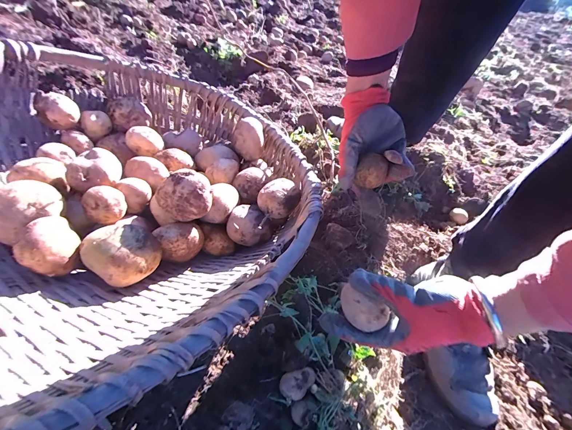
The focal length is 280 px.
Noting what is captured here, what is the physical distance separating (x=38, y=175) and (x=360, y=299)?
0.397 meters

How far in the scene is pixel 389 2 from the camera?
30.5 centimetres

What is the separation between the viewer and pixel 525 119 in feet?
3.943

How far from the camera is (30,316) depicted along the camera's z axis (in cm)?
23.7

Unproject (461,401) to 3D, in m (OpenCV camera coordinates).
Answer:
(0.206, 0.218, 0.326)

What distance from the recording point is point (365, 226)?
19.08 inches

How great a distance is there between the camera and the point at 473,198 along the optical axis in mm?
656

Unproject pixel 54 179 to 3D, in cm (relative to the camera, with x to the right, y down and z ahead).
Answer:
(-28.5, -4.4, 34.2)

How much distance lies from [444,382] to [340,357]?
129mm

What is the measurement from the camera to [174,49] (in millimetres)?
1018

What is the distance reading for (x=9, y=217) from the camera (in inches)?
10.92

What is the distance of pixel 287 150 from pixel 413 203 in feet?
1.136

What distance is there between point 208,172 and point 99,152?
0.142 m

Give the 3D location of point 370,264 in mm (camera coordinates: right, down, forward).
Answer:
(138, 80, 453)

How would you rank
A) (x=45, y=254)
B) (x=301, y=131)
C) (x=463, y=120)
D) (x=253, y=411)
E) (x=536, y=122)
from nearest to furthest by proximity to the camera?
(x=45, y=254) < (x=253, y=411) < (x=301, y=131) < (x=463, y=120) < (x=536, y=122)

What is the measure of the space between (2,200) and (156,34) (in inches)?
39.89

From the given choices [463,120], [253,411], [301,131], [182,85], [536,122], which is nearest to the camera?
[253,411]

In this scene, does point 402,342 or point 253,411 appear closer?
point 402,342

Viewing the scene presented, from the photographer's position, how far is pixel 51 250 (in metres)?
0.269

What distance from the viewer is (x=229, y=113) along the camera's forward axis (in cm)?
52.2

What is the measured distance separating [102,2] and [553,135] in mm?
1867

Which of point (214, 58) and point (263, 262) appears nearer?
point (263, 262)

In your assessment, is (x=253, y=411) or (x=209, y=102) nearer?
(x=253, y=411)
